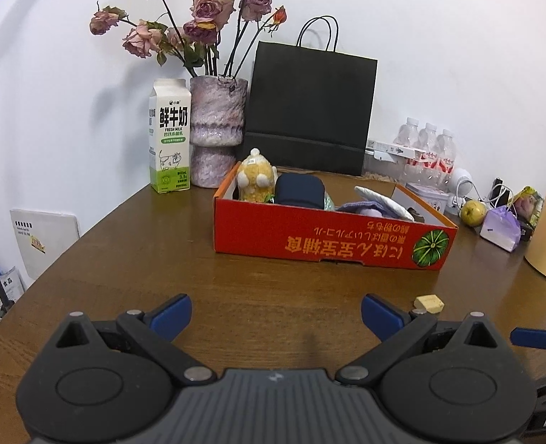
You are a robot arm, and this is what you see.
Between point x=385, y=105 and point x=326, y=22, the one that comes first in depth is point x=326, y=22.
Between point x=470, y=83 and point x=406, y=284, the one that comes first in depth is point x=406, y=284.
Between point x=217, y=111 and point x=321, y=282, the one that comes first in depth is point x=321, y=282.
Point x=406, y=284 and point x=217, y=111 are 44.5 centimeters apart.
Point x=367, y=308 appears at a camera distance of 12.7 centimeters.
Going straight from point x=367, y=308 to point x=321, y=282 covers 16.2 centimeters.
